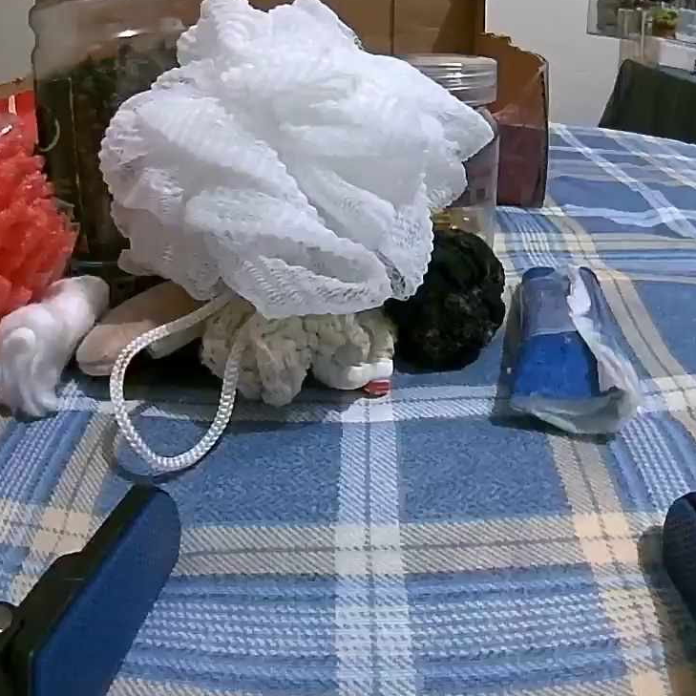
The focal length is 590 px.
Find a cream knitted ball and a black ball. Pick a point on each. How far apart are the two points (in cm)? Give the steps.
Cream knitted ball: pixel (295, 345), depth ≈ 13.1 cm
Black ball: pixel (448, 302), depth ≈ 15.6 cm
Offset across the image ≈ 3.7 cm
Depth offset = 15.6 - 13.1 = 2.5 cm
Straight-line distance = √(offset across the image² + depth offset²) = √(3.7² + 2.5²) = 4.5 cm
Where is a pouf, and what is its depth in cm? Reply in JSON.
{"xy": [281, 158], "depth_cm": 11.9}
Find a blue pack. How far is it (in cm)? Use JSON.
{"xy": [562, 354], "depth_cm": 14.4}
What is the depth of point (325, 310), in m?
0.123
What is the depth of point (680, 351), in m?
0.167
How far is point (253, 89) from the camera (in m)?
0.121
